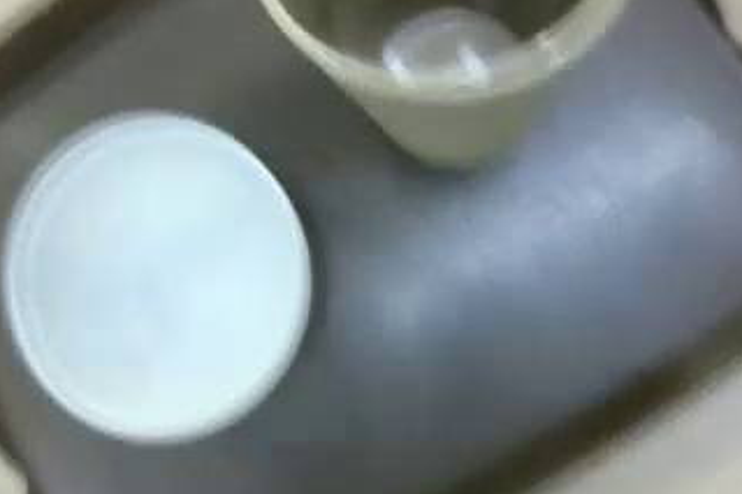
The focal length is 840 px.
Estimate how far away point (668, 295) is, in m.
0.326
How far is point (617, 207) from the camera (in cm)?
32.9
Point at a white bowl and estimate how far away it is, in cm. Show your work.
Pixel: (154, 274)
Endpoints: (39, 164), (267, 392)
Size in the image = sqrt((267 - 39)^2 + (392 - 164)^2) = 322 px
Real size ≈ 12.6 cm
Distance = focal length * real size / size in the image = 840 * 12.6 / 322 = 32.9 cm
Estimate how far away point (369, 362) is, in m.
0.327
